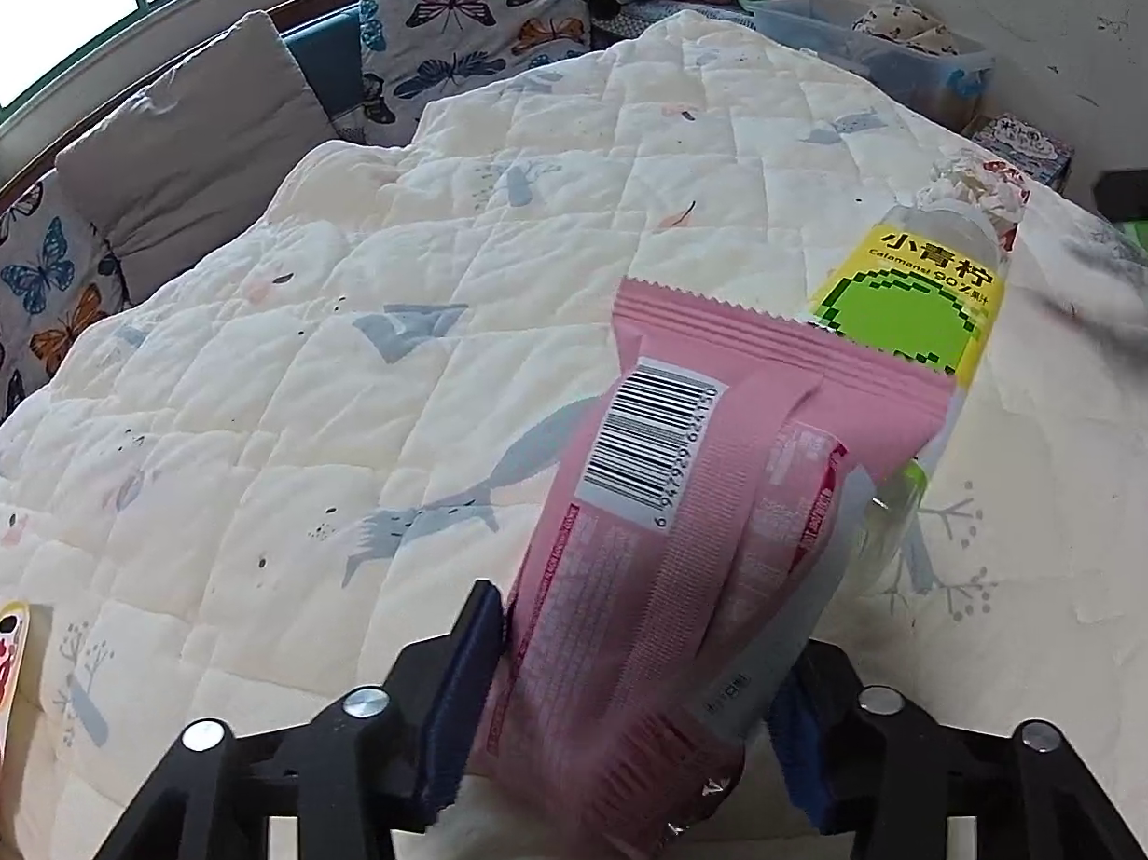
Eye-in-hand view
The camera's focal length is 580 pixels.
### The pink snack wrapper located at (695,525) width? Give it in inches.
~2.1 inches

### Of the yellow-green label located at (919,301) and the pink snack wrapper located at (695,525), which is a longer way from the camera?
the yellow-green label

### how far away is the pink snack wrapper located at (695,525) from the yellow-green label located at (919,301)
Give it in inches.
~4.0 inches

